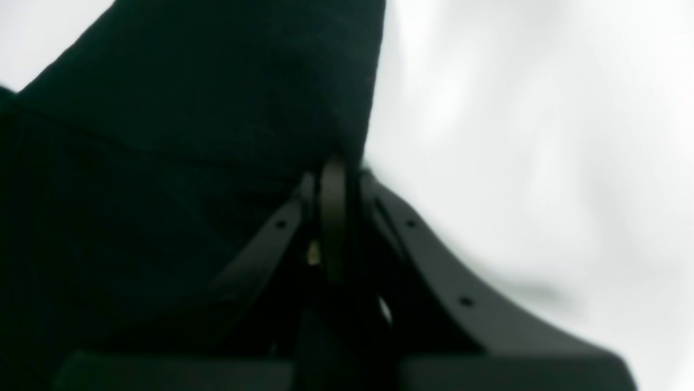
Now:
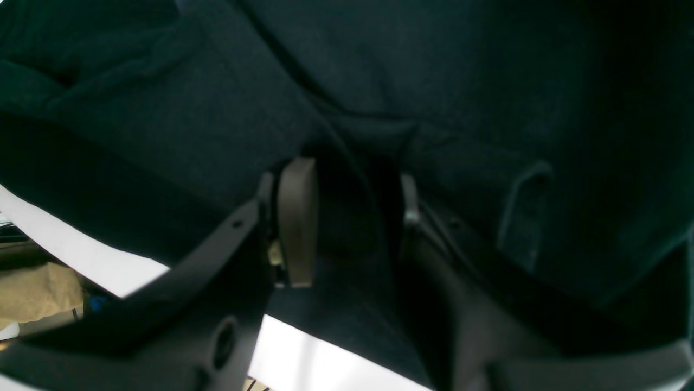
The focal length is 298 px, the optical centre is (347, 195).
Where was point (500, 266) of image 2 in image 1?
on the gripper
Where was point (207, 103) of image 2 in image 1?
out of view
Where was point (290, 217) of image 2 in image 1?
moved
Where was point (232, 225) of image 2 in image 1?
on the gripper
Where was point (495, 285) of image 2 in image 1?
on the gripper
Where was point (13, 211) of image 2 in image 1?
out of view
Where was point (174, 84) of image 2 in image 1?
out of view
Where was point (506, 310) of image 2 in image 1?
on the gripper
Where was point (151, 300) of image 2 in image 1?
on the gripper
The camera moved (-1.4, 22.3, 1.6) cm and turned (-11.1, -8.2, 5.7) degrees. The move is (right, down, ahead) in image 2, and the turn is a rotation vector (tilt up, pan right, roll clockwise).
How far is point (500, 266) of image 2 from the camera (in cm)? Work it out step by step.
Same point in image 1: it moves with the camera, so can't triangulate
Depth ≈ 6.4 cm
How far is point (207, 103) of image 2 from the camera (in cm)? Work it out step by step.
Same point in image 1: out of view, so can't triangulate
Depth ≈ 14.7 cm
